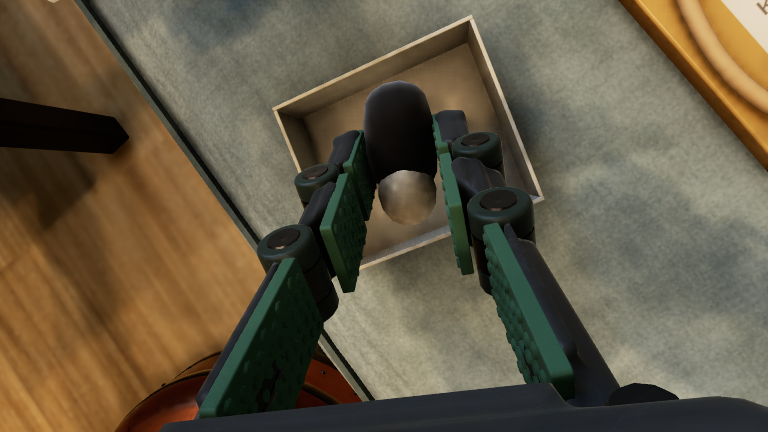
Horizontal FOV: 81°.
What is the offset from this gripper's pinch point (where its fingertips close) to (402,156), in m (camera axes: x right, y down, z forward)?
(0.000, -0.005, -0.003)

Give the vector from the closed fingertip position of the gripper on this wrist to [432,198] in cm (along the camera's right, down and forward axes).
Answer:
(1.2, 1.0, 0.3)

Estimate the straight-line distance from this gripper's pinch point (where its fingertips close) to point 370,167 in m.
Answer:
0.016

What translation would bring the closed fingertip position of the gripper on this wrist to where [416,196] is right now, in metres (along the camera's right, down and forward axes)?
(0.005, 0.010, -0.003)

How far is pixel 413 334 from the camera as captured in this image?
27.3 centimetres

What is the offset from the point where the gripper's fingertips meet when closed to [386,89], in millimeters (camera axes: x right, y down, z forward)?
(-6, -31, 2)

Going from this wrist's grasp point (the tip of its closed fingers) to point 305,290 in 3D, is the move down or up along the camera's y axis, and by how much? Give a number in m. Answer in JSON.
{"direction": "down", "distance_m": 0.036}

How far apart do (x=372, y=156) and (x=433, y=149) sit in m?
0.024

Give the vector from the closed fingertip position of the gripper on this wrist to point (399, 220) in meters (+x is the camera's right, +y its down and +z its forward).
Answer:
(-0.001, 0.019, 0.004)

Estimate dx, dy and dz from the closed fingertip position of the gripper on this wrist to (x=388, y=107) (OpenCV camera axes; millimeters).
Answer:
(-5, -24, -1)

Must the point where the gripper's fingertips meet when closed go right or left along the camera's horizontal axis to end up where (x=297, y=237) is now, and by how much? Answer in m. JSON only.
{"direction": "left", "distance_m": 0.030}

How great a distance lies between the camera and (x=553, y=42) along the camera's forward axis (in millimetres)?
241

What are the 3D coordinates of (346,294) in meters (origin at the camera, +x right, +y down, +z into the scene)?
(-0.023, 0.049, 0.279)

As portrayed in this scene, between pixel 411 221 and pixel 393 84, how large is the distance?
0.174 ft

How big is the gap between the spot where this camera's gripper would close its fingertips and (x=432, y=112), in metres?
0.095

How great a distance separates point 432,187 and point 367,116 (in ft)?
0.122

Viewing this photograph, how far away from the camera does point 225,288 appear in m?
0.802

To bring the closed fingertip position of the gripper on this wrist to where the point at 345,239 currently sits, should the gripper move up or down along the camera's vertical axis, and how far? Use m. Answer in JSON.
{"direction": "down", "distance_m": 0.024}

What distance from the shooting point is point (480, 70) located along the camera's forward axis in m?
0.239

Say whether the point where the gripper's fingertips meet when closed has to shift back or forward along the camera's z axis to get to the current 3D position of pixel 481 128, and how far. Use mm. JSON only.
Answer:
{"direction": "forward", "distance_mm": 80}
